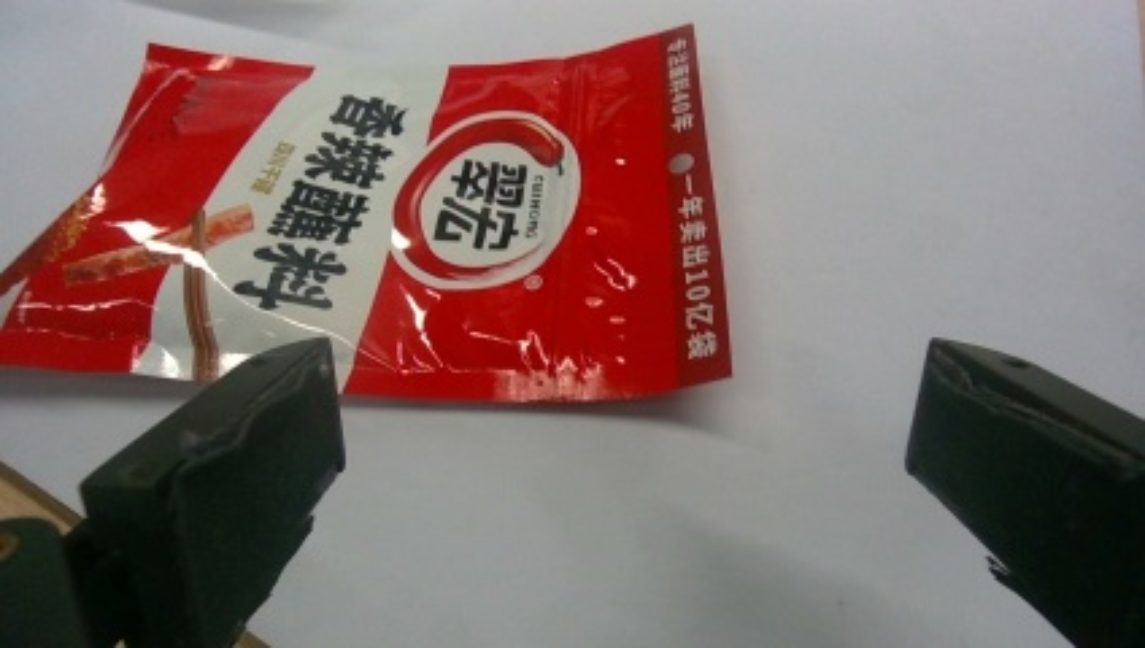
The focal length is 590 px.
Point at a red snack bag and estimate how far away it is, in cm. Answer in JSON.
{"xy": [452, 217], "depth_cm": 19.3}
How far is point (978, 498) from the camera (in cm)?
7.6
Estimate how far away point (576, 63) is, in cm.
23.7
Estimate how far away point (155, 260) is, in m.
0.169
